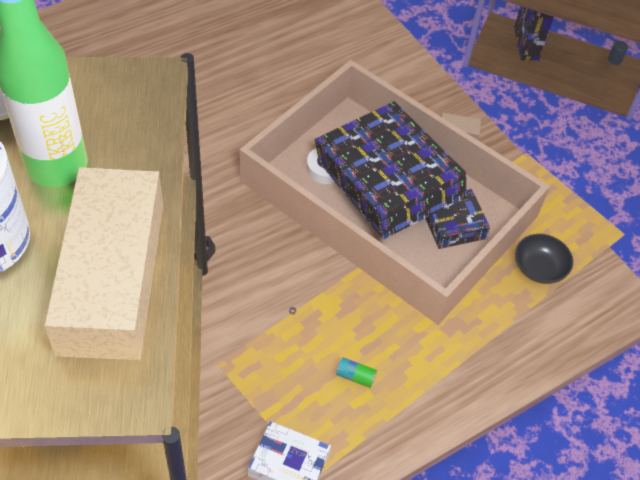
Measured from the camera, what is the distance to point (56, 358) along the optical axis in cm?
81.1

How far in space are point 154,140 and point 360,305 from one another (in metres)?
0.49

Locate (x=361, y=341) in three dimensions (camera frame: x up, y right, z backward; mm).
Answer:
(-140, 57, -1318)

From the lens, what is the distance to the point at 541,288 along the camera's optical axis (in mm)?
1386

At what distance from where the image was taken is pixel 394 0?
10.061 ft

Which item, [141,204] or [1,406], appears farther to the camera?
[141,204]

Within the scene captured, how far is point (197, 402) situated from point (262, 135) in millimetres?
420

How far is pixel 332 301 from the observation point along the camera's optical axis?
135.2 centimetres

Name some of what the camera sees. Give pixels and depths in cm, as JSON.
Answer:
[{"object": "box", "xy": [106, 265], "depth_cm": 80.5}]

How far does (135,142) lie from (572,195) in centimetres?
79.0

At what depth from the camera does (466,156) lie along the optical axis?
147.2cm

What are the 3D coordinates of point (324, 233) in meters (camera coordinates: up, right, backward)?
(0.009, 0.007, -1.394)

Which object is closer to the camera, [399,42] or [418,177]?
[418,177]

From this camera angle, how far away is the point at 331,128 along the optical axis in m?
1.54

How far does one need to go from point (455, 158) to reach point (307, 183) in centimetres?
23.6

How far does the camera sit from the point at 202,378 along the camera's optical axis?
4.170 feet

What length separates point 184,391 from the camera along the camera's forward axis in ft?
3.35

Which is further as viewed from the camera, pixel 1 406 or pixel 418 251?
pixel 418 251
